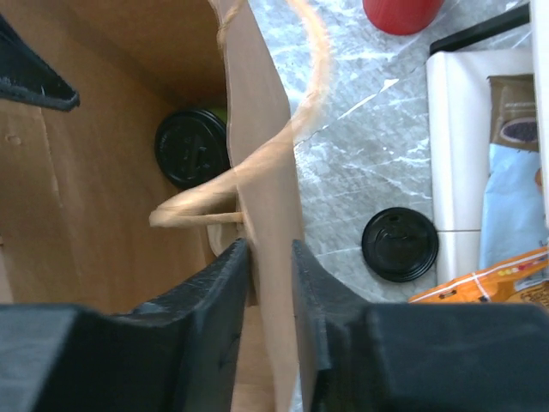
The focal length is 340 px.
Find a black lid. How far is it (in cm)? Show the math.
Pixel: (399, 236)
Endpoints: (362, 245), (437, 245)
Size in pixels = 437 - 362 = 75 px
Actual size ≈ 9.0 cm
Depth = focal length × actual size / size in pixels = 340 × 9.0 / 75 = 40.8 cm
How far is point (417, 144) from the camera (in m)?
0.450
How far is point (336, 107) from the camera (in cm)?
46.1
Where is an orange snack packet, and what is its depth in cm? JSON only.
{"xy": [519, 279], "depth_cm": 35.1}
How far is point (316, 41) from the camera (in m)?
0.470
